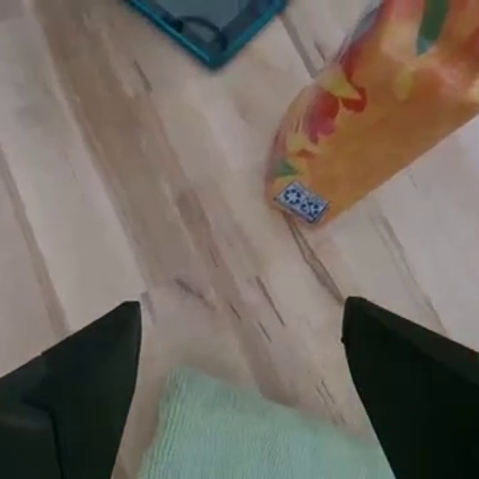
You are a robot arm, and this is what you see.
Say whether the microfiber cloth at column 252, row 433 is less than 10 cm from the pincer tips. No
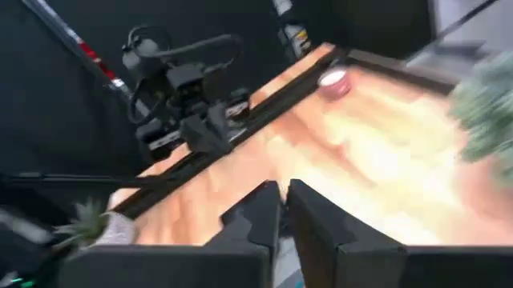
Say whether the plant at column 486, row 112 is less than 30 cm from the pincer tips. Yes
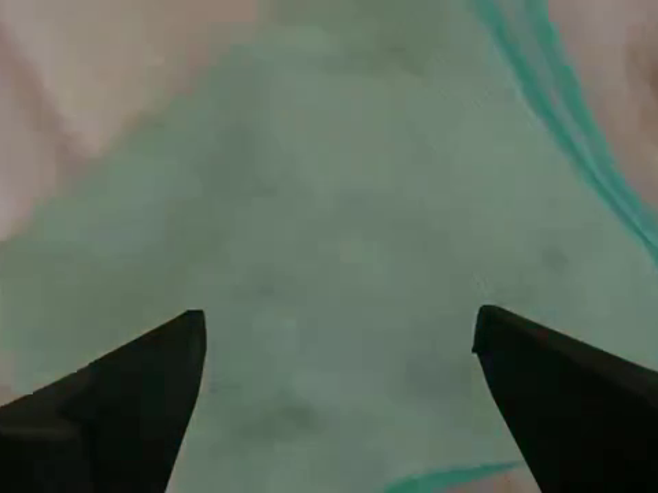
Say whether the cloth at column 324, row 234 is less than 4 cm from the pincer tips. No
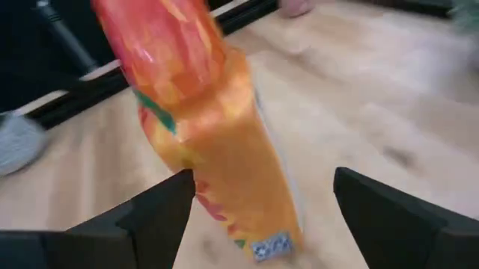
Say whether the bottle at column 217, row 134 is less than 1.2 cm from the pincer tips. No
